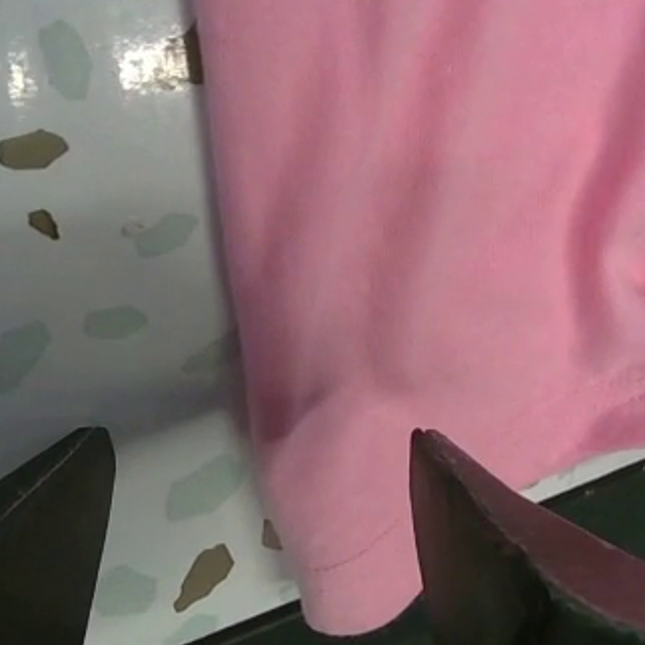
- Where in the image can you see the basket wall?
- No basket wall in view, so I can't say.
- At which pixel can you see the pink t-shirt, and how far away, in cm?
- column 488, row 128, 15 centimetres
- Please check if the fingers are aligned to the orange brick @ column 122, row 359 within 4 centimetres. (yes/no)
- No orange brick in view, so I can't say.
